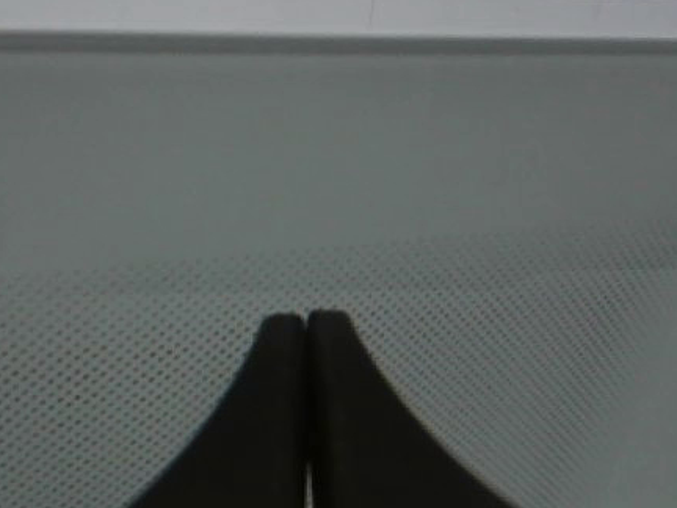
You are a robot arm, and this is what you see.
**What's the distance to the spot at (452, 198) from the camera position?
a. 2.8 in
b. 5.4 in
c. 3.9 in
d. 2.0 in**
b. 5.4 in

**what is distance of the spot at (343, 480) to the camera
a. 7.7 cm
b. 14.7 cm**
a. 7.7 cm

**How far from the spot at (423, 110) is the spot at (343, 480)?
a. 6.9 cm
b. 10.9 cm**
a. 6.9 cm

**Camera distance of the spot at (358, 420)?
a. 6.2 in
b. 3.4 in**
b. 3.4 in

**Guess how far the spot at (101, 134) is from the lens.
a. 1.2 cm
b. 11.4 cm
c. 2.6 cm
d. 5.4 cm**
b. 11.4 cm

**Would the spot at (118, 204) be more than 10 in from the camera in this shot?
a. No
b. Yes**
a. No

